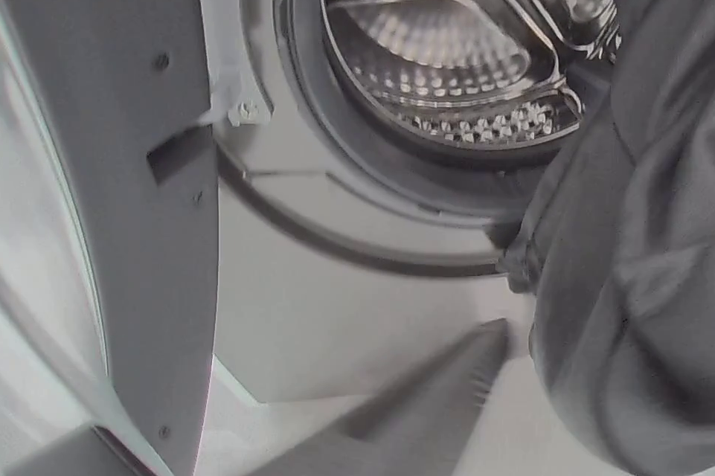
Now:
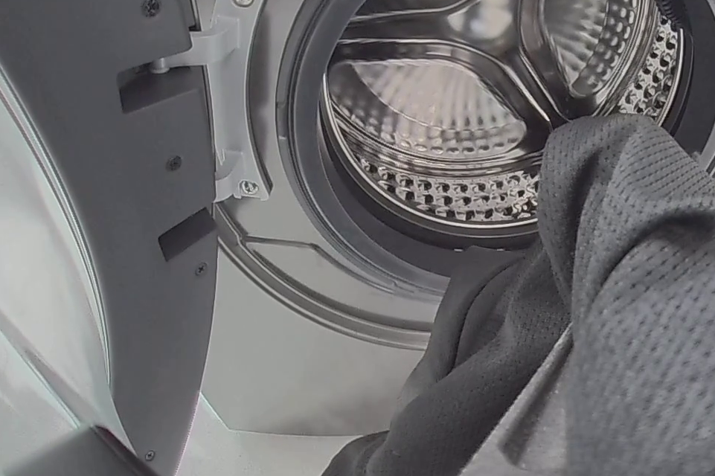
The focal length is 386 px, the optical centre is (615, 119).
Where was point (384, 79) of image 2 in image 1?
[378, 19]
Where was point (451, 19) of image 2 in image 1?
out of view
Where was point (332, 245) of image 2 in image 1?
[347, 170]
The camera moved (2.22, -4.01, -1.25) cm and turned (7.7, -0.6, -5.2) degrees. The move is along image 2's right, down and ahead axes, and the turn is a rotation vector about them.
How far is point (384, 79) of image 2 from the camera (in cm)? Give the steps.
Same point in image 1: (378, 19)
Lens distortion: too large to triangulate
Depth by eye: about 45.6 cm
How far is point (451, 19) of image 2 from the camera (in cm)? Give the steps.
Same point in image 1: out of view, so can't triangulate
Depth by eye: about 44.8 cm
